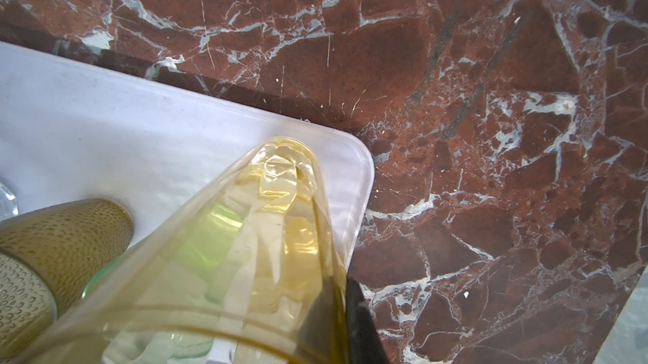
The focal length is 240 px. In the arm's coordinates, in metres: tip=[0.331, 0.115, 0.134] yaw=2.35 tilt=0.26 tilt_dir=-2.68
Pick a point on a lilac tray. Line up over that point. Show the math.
Lilac tray: at (111, 130)
Where the gripper would land: (326, 183)
Gap right in the picture ≈ -0.169 m
Gap up in the picture ≈ 0.044 m
Picture right, in the arm's axes = (cos(yaw), sin(yaw)) = (cos(2.35), sin(2.35)) = (-0.703, 0.711)
Picture up, in the arm's axes = (-sin(yaw), cos(yaw)) = (-0.711, -0.703)
Move = gap right · picture right + gap up · picture up = -0.169 · (-0.703, 0.711) + 0.044 · (-0.711, -0.703) = (0.088, -0.151) m
New position = tip + move = (0.331, 0.115) + (0.088, -0.151) = (0.419, -0.036) m
Distance to move = √(0.088² + (-0.151)²) = 0.175 m
Lined up to begin with (within 0.02 m)? 0.175 ≥ 0.02, so no
